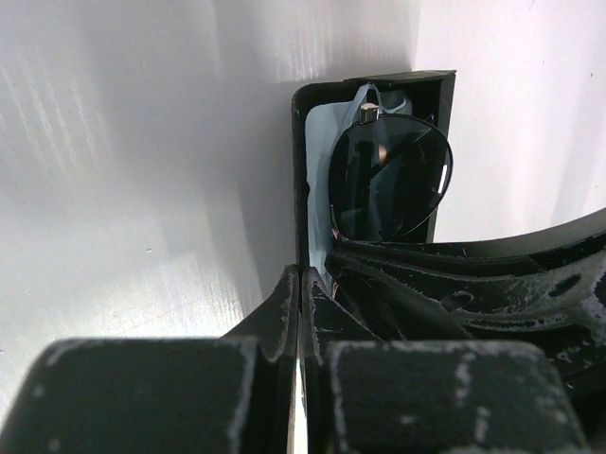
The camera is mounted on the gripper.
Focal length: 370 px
real distance the spot at (402, 210) to the spot at (330, 219) - 3.4 centimetres
nearer the camera, the spot at (477, 285) or the spot at (380, 183) - the spot at (477, 285)
farther target (the spot at (188, 57), the spot at (187, 238)) - the spot at (187, 238)
estimated depth of the spot at (327, 108) - 15.5 centimetres
camera depth of the spot at (330, 219) - 17.5 centimetres
point-to-point distance the spot at (327, 108)–the spot at (188, 57) - 5.7 centimetres
